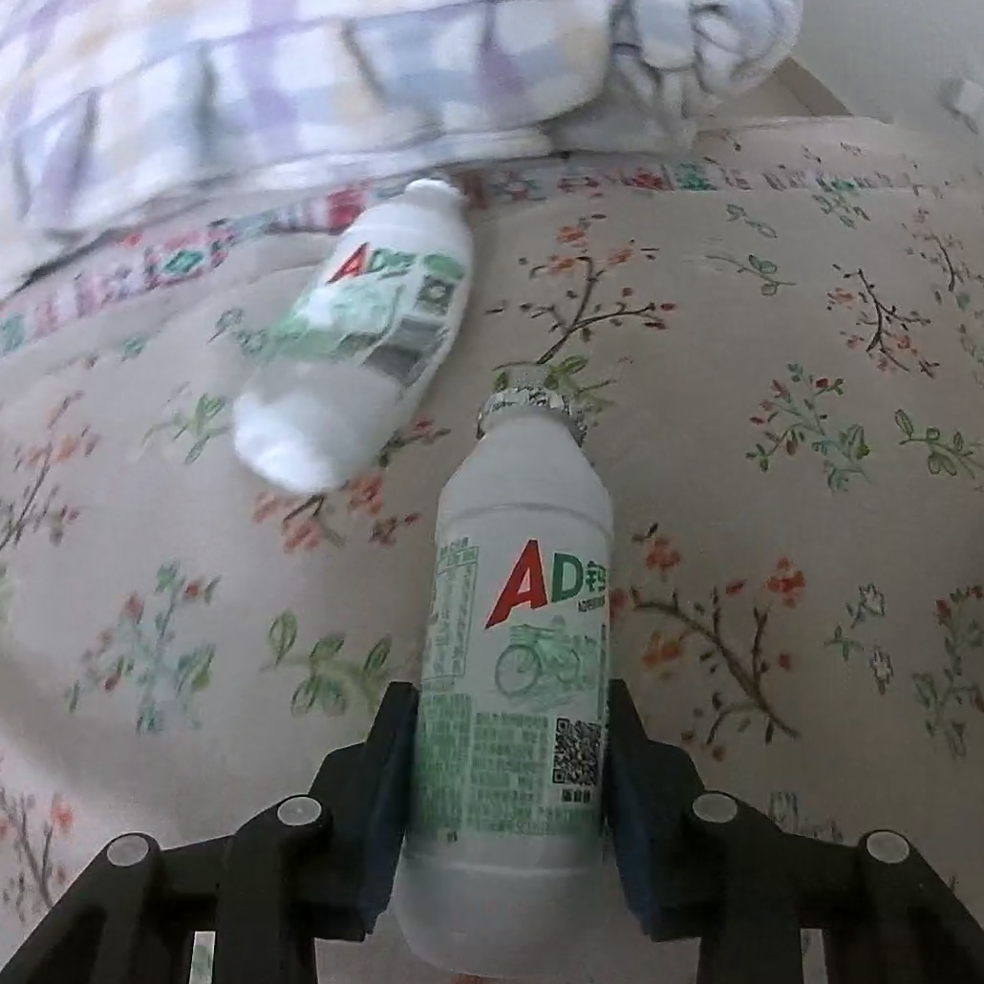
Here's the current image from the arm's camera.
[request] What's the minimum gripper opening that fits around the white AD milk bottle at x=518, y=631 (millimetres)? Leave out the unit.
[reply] 33
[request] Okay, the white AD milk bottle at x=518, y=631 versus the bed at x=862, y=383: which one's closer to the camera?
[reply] white AD milk bottle
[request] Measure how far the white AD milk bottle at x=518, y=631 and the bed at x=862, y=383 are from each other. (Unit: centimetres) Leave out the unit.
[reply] 15.8
